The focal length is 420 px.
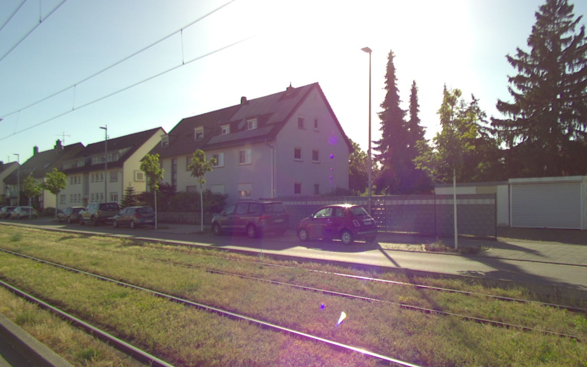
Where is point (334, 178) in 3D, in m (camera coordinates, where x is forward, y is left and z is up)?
(38.35, -3.88, 0.44)

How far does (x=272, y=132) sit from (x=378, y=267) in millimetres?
24773

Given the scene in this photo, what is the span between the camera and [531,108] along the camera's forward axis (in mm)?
34599

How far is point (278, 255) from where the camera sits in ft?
41.9

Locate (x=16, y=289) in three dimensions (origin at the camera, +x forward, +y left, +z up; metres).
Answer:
(8.31, 5.27, -1.98)

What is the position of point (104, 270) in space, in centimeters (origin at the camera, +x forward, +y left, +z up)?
(1033, 452, -204)

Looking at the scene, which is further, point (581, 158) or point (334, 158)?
point (334, 158)

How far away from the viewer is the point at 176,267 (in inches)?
431

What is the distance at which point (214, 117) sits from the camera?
4659 centimetres

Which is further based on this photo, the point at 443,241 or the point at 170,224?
the point at 170,224

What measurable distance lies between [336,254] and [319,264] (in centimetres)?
303

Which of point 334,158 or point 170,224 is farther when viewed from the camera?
point 334,158

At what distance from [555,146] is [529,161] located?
4.81m

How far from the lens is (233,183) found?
37116 mm

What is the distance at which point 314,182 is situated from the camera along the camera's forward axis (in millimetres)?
36303

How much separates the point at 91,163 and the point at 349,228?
57.9 metres

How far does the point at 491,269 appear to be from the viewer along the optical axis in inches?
370

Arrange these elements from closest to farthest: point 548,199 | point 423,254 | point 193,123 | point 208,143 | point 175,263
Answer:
1. point 175,263
2. point 423,254
3. point 548,199
4. point 208,143
5. point 193,123

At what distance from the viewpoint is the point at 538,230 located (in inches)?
695

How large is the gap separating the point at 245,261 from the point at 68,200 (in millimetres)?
63648

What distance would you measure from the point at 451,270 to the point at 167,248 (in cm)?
1026

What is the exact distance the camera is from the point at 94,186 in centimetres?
5959

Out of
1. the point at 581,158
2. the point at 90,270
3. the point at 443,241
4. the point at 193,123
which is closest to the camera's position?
the point at 90,270
